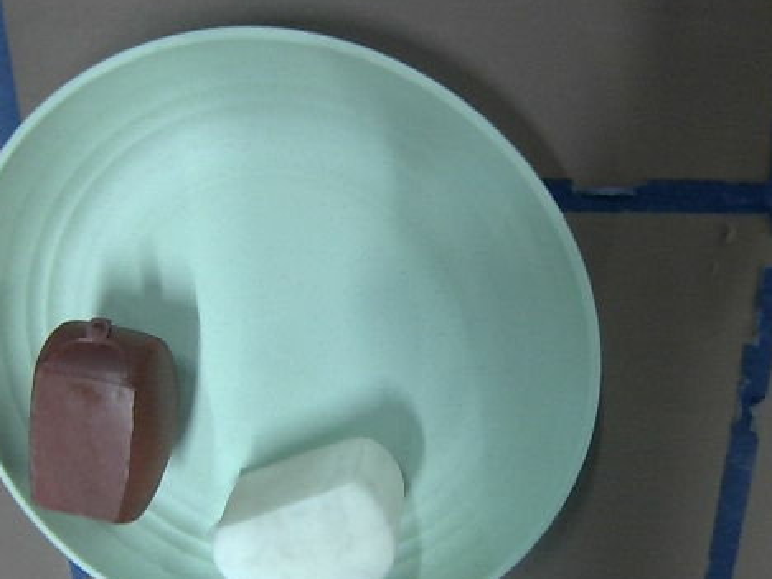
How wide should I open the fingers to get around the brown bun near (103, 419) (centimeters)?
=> It measures about 4.3 cm.
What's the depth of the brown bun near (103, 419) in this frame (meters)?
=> Around 0.222 m.
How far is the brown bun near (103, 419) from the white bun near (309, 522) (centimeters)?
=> Around 6.7 cm.
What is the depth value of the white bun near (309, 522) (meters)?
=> About 0.232 m.
